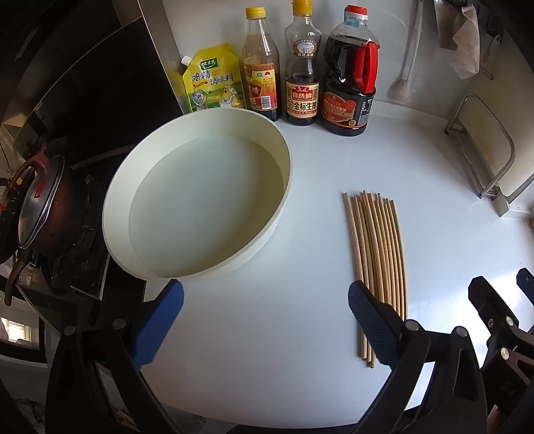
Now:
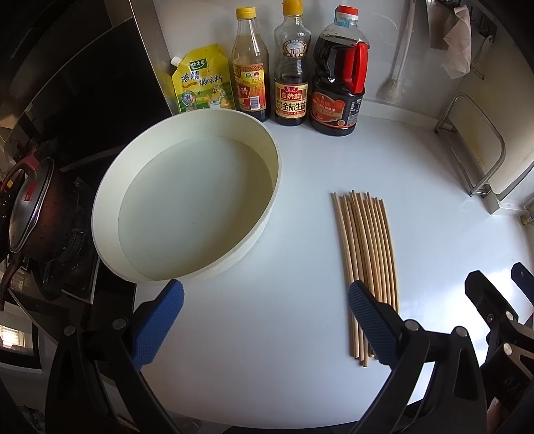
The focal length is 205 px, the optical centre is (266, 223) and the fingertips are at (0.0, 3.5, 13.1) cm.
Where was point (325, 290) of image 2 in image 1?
[335, 291]
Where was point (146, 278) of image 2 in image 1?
[156, 275]
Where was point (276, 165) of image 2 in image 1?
[288, 164]
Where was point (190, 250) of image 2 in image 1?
[200, 248]
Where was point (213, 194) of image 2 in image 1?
[224, 193]
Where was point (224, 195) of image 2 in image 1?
[235, 194]
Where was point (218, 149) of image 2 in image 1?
[229, 149]
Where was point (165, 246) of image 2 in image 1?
[175, 244]
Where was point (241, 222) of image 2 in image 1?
[252, 221]
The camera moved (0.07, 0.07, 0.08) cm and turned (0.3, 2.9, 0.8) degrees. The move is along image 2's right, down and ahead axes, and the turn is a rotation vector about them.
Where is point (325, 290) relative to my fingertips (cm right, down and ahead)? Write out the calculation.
Match in image 1: (335, 291)
Lens distortion: small
Without the rotation = (335, 291) rotated by (-0.3, -2.9, -0.8) degrees = (325, 290)
Parallax in x = 325 - 325 = 0 px, too small to triangulate
Depth ≈ 24.5 cm
Right of the camera ≈ 7.6 cm
Down from the camera ≈ 8.7 cm
From the fingertips = (right, down, depth) - fingertips = (7.6, 8.7, 24.5) - (0.0, 3.5, 13.1) = (7.6, 5.2, 11.4) cm
Between the fingers? no
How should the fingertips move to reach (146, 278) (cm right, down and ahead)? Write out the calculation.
Match in image 1: (156, 275)
Lens distortion: too large to triangulate
Depth ≈ 23.2 cm
Right of the camera ≈ -16.0 cm
Down from the camera ≈ 7.3 cm
From the fingertips = (right, down, depth) - fingertips = (-16.0, 7.3, 23.2) - (0.0, 3.5, 13.1) = (-16.0, 3.8, 10.1) cm
Between the fingers? no
